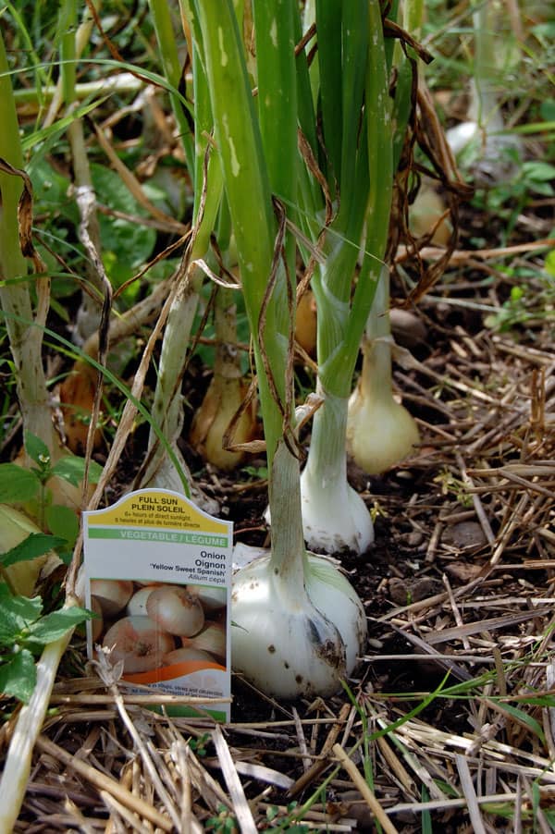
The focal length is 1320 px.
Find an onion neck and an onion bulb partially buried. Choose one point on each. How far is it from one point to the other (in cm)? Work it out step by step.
Onion neck: at (328, 444), depth ~ 80.8 cm
Onion bulb partially buried: at (224, 396), depth ~ 91.3 cm
Offset in the image plane ~ 7.5 cm
Depth offset = 91.3 - 80.8 = 10.5 cm
Distance = sqrt(offset in the image plane**2 + depth offset**2) = sqrt(7.5**2 + 10.5**2) = 12.9 cm
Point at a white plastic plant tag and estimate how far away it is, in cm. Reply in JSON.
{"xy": [163, 596], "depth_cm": 69.4}
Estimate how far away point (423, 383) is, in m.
1.058
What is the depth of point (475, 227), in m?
1.242
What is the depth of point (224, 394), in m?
0.913
